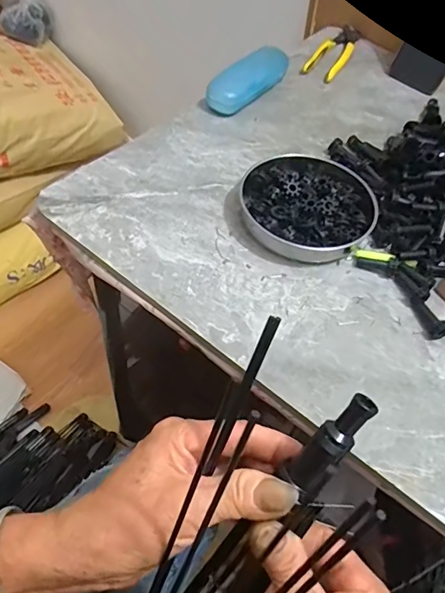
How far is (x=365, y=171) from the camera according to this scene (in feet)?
1.863

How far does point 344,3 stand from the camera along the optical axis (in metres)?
0.841

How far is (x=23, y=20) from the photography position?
126.4 cm

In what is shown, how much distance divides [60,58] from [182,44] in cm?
71.5

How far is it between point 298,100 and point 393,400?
0.449m

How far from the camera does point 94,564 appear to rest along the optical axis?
0.219 m

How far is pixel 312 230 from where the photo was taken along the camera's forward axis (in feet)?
1.581

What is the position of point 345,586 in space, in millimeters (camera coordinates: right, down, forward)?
(65, 153, 243)

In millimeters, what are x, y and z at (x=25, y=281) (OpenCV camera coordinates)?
(-552, -41, 1320)

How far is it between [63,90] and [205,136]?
2.648 ft

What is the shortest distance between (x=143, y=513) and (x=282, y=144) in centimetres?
49.4

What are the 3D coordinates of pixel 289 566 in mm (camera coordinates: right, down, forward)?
(35, 138, 236)

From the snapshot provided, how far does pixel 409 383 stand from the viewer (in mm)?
406

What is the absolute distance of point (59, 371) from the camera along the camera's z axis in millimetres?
1240

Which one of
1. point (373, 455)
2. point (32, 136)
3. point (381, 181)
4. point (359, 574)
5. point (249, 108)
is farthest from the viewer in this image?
point (32, 136)

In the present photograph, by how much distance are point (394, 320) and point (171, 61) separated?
5.922ft

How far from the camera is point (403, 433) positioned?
0.377 meters

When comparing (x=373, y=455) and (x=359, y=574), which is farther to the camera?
(x=373, y=455)

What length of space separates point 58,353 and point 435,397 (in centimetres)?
107.1

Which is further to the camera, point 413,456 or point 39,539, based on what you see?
point 413,456

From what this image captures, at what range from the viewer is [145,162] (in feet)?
1.800

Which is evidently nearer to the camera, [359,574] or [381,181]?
[359,574]

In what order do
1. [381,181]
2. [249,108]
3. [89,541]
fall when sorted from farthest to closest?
1. [249,108]
2. [381,181]
3. [89,541]
